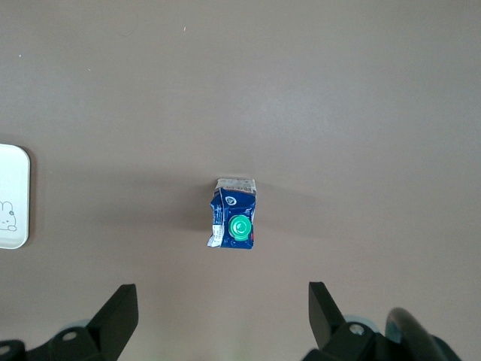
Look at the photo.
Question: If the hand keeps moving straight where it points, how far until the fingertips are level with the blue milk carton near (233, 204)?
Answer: ~256 millimetres

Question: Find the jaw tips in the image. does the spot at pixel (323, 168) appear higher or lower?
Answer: higher

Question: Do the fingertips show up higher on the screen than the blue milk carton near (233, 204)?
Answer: no

